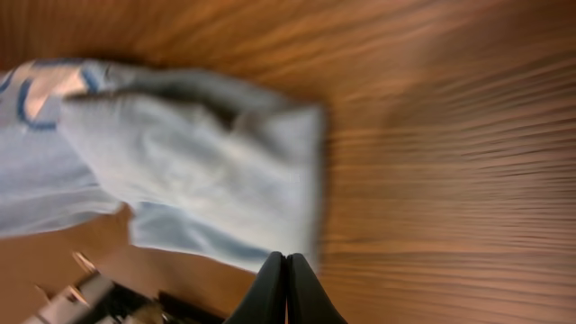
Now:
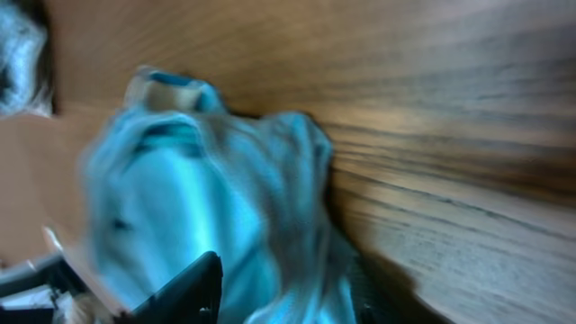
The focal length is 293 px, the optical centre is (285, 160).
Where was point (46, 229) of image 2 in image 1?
[76, 254]
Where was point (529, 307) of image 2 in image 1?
[372, 93]
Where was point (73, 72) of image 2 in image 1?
hidden
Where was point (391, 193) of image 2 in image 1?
[261, 54]
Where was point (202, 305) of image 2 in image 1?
on the gripper
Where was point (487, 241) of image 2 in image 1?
[328, 55]
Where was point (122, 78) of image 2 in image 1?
hidden
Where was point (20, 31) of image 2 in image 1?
out of view
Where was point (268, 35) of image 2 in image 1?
out of view
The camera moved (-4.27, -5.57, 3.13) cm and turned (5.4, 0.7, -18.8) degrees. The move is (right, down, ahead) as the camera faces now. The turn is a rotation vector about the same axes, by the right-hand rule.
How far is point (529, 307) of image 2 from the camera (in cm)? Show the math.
In image 1: (372, 93)
Lens distortion: small
Without the rotation = (372, 93) rotated by (-5.4, -0.7, 18.8) degrees = (379, 152)
Disparity in y = 152 - 307 = -155 px
Pixels from centre = 152 - 160 = -8 px
Depth = (focal length * move down - pixels from centre * move ahead) / disparity = (293 * (-5.57) - (-8) * 3.13) / (-155) = (-1632.01 - (-25.04)) / (-155) = -1606.97 / (-155) = 10.4 cm
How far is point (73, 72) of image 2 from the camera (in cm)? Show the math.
In image 1: hidden, so can't triangulate
Estimated depth ~ 32.4 cm
